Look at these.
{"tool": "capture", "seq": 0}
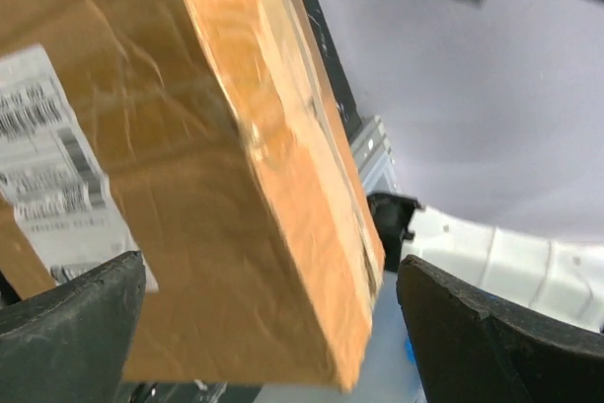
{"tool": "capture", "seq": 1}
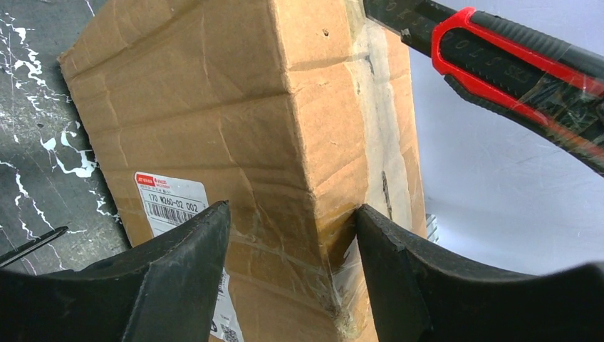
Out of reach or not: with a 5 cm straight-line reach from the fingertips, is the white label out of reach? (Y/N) Y.
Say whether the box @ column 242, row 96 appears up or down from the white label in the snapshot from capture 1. Up.
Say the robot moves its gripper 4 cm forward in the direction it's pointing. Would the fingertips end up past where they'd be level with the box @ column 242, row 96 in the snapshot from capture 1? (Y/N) Y.
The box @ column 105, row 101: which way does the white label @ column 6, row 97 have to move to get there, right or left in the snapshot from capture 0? Right.
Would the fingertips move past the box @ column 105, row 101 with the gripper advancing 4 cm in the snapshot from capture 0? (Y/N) N.
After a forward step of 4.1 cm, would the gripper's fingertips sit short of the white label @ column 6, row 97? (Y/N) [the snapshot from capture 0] Y.
